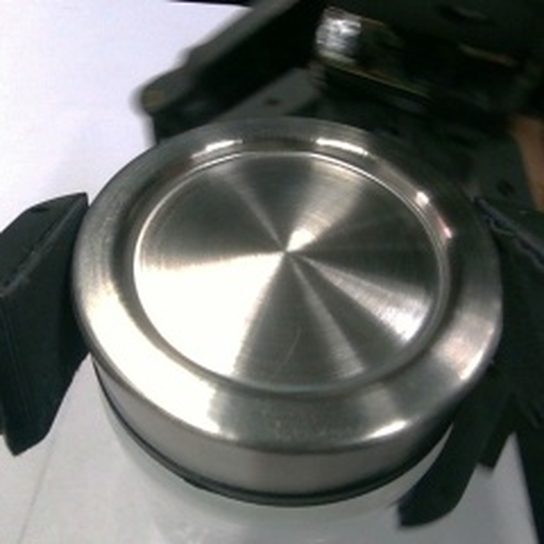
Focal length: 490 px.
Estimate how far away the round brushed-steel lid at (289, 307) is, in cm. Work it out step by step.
Real size: about 7.0 cm
Opposite edges: (78, 307), (499, 307)
Size in the image = 499 - 78 = 421 px
Distance from the camera = focal length * real size / size in the image = 490 * 7.0 / 421 = 8.1 cm
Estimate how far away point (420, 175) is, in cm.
9.6
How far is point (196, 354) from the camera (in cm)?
7.7
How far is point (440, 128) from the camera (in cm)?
12.1
